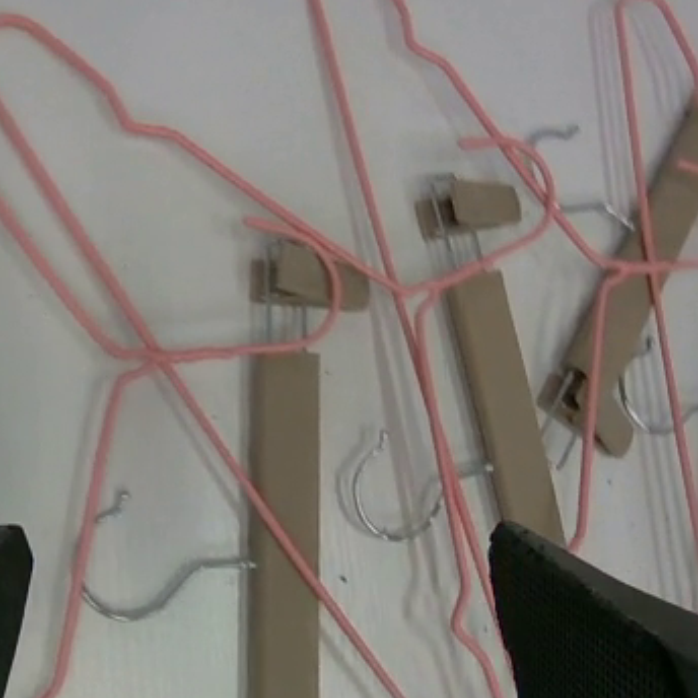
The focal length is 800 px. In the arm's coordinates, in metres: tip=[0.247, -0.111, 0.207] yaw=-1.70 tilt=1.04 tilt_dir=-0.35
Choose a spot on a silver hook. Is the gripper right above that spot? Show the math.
Silver hook: at (644, 425)
Going straight down, the gripper lands at: (94, 543)
Offset right in the image: about 0.292 m
Offset up in the image: about 0.064 m
Image right, in the arm's axes = (cos(yaw), sin(yaw)) = (cos(-1.70), sin(-1.70)) = (-0.129, -0.992)
Image up, in the arm's axes = (-sin(yaw), cos(yaw)) = (0.992, -0.129)
Move = offset right * image right + offset up * image up = 0.292 * (-0.129, -0.992) + 0.064 * (0.992, -0.129) = (0.026, -0.298) m
Target = tip + move = (0.247, -0.111) + (0.026, -0.298) = (0.273, -0.409) m
Length of the move = sqrt(0.026^2 + (-0.298)^2) = 0.299 m
Lined up (within 0.02 m)? 0.299 >= 0.02, so no
